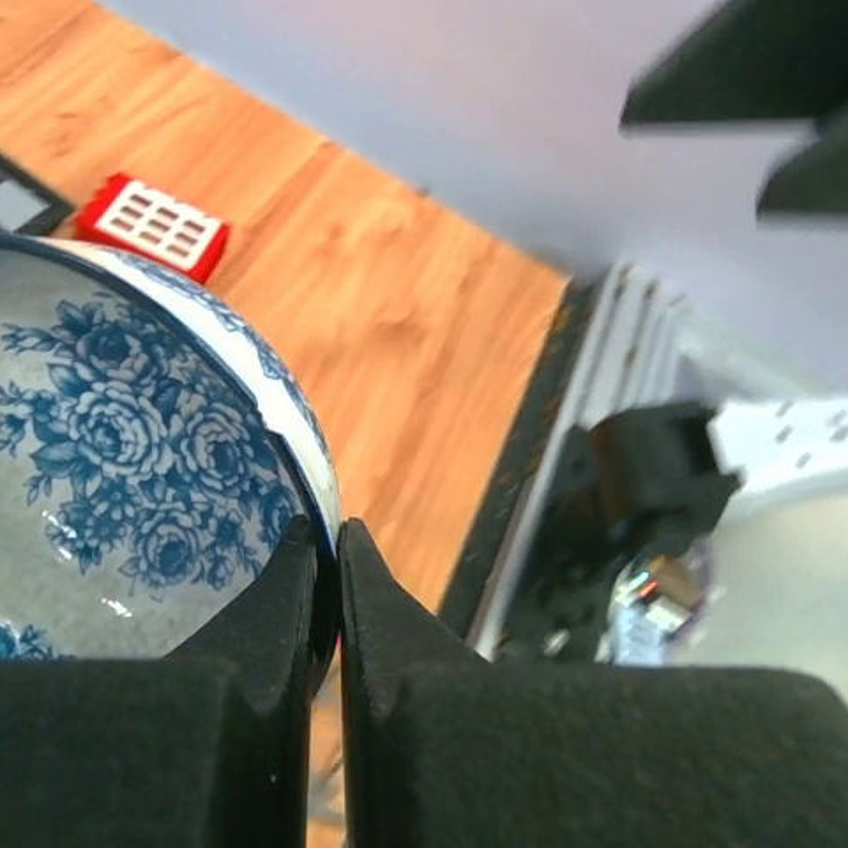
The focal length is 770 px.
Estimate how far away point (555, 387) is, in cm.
65.0
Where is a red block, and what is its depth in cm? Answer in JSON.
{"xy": [133, 219], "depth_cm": 55.2}
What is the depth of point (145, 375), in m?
0.161
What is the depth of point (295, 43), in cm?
70.3
